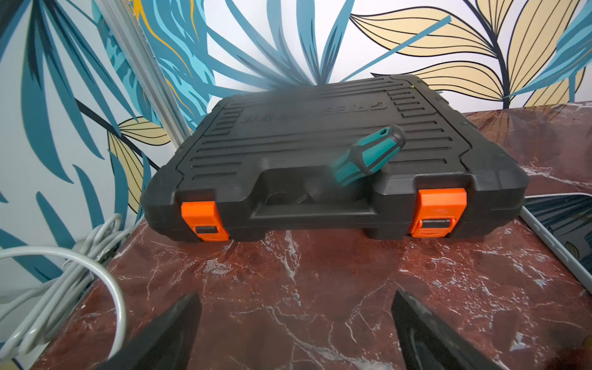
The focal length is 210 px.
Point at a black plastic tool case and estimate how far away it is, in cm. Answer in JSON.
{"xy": [268, 139], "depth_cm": 25.8}
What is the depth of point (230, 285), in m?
0.211
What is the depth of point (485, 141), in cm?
19.7
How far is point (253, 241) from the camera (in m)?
0.246
